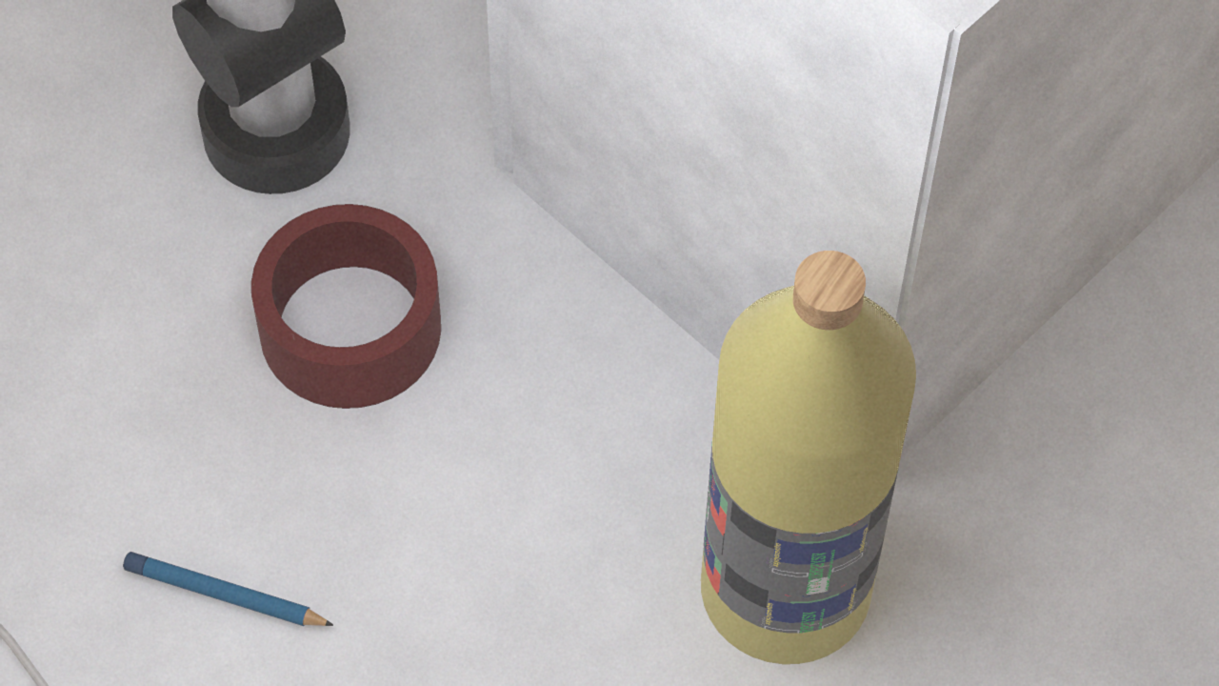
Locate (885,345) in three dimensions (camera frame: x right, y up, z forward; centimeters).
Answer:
(12.0, -0.1, 129.9)

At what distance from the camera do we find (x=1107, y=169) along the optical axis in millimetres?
1498

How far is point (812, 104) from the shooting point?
4.350ft

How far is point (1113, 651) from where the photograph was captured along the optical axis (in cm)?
151.5

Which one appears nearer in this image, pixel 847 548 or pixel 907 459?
pixel 847 548

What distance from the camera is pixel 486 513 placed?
1.550 meters

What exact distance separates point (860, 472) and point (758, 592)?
0.446 ft

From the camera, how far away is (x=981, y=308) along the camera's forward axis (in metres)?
1.492

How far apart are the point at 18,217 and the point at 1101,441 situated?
1.964 feet

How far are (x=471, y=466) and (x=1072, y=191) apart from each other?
1.125 ft

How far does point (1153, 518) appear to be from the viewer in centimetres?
155.1

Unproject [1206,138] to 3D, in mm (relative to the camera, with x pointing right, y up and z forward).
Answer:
(322, 110, 1608)

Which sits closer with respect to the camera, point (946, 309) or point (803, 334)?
point (803, 334)

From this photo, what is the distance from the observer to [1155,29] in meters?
1.401

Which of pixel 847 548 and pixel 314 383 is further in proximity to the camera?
pixel 314 383

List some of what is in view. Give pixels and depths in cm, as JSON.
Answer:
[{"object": "pen", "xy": [222, 590], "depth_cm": 151.6}]

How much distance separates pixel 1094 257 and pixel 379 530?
1.338ft

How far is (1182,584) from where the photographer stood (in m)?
1.533
